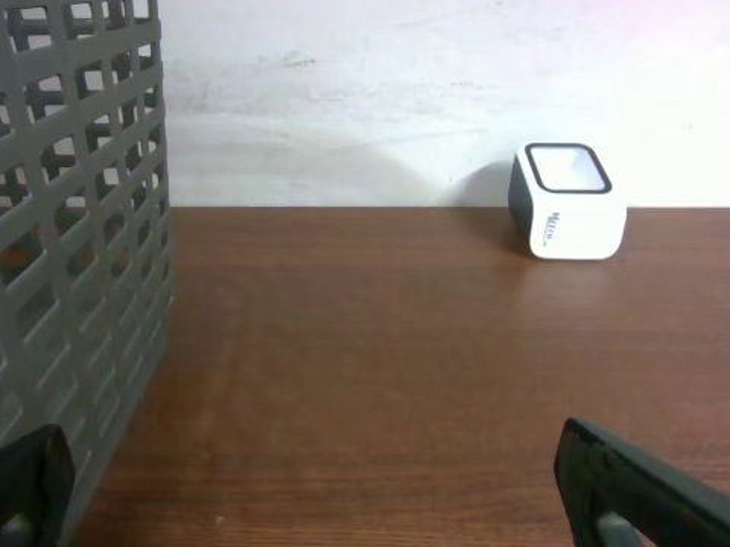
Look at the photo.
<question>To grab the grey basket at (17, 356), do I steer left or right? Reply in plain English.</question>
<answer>Left!</answer>
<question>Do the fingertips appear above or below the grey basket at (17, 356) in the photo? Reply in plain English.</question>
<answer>The fingertips appear below the grey basket at (17, 356) in the photo.</answer>
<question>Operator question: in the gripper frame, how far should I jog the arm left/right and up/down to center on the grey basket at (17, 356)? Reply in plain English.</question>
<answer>Move the gripper 106 mm to the left and 31 mm down.</answer>
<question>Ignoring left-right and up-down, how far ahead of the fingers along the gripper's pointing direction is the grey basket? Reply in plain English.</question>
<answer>Looks like 74 mm.</answer>
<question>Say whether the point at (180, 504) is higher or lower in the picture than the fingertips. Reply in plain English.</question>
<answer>The point at (180, 504) is lower in the picture.</answer>
